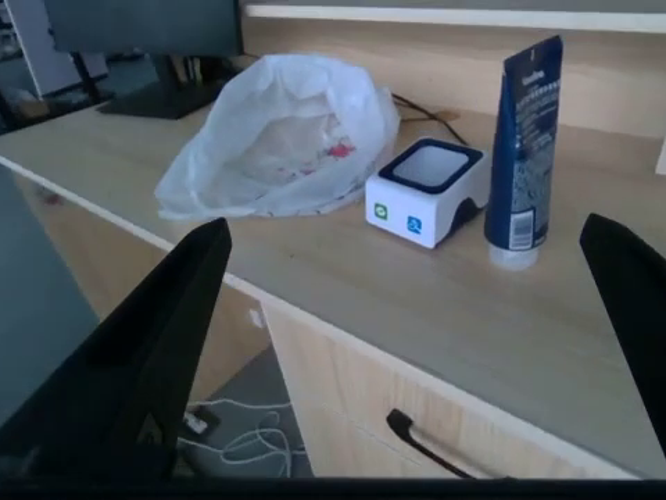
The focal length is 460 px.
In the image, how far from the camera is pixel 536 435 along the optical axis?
300 millimetres

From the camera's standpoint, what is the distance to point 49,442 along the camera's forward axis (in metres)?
0.064

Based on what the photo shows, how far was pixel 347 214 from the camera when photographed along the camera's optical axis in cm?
54.6

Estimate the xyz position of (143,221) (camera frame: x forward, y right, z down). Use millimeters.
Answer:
(612, -243, -37)

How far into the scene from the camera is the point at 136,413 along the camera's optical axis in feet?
0.242

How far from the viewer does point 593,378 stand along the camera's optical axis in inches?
12.67

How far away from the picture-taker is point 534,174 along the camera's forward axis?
0.357 metres

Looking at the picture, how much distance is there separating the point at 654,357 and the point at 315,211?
46.6cm

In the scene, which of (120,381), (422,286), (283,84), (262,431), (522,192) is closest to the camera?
(120,381)

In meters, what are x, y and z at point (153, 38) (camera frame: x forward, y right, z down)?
(0.961, -0.364, -0.433)

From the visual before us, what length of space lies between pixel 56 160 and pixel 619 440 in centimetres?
91.8

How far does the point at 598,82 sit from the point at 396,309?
468 mm

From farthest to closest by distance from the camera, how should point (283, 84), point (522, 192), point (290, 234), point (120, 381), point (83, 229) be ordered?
point (83, 229)
point (283, 84)
point (290, 234)
point (522, 192)
point (120, 381)

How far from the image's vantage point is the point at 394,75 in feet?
2.721

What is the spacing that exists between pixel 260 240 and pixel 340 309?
0.154 m

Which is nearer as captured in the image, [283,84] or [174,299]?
[174,299]

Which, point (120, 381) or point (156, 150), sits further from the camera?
point (156, 150)

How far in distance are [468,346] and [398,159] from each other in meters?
0.230

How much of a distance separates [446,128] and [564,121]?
0.180 m

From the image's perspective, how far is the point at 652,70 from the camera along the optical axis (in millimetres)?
551

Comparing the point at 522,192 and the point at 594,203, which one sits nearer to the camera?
the point at 522,192

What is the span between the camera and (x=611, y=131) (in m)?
0.621

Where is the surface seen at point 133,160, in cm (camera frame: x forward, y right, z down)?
(79.2, -33.1, -15.0)
